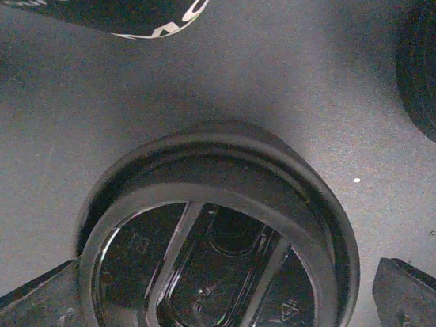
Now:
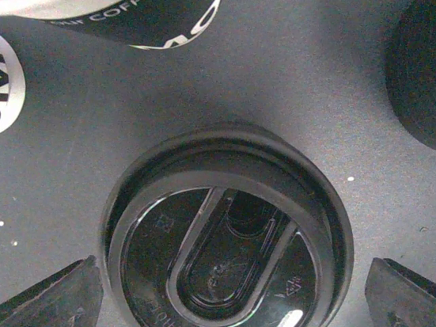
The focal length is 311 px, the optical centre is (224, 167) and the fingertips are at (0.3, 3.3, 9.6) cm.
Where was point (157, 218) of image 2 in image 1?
[129, 238]
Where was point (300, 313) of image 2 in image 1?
out of view
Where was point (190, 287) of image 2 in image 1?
[172, 312]
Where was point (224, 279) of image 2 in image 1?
[211, 304]
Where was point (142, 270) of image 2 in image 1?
[116, 295]
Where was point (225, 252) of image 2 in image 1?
[210, 272]
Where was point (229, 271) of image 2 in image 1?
[216, 295]
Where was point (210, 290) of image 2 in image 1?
[196, 316]
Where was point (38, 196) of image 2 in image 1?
[16, 201]
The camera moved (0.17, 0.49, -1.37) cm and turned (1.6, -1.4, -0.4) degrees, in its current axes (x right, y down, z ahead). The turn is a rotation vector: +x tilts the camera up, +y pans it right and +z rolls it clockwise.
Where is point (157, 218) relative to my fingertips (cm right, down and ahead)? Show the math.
Same point in image 1: (129, 238)
Lens distortion: small
Without the rotation = (129, 238) rotated by (-1.6, 1.4, 0.4) degrees = (136, 246)
Disparity in y = 246 − 218 = 28 px
Pixels from centre = 246 − 167 = 79 px
Depth = (focal length × move down − pixels from centre × move ahead) / disparity = (311 × 0.49 − 79 × (-1.37)) / 28 = (152.39 − (-108.23)) / 28 = 260.62 / 28 = 9.3 cm
Right of the camera = (x − centre x) × depth / focal length = (157 − 224) × 9.3 / 311 = -2.0 cm
Down from the camera = (y − centre y) × depth / focal length = (218 − 167) × 9.3 / 311 = 1.5 cm
Offset = (right, down, depth) − fingertips = (-2.0, 1.5, 9.3) − (0.3, 3.3, 9.6) = (-2.3, -1.8, -0.3) cm
If I closed now, would that point be between the fingertips? maybe
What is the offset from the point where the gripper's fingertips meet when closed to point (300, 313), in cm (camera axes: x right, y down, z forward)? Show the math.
Same point in image 1: out of view, so can't triangulate
Depth ≈ 9.2 cm
Right of the camera = (x − centre x) × depth / focal length = (300 − 224) × 9.2 / 311 = 2.2 cm
Down from the camera = (y − centre y) × depth / focal length = (313 − 167) × 9.2 / 311 = 4.3 cm
Offset = (right, down, depth) − fingertips = (2.2, 4.3, 9.2) − (0.3, 3.3, 9.6) = (1.9, 1.0, -0.4) cm
If I closed now, would that point be between the fingertips? yes
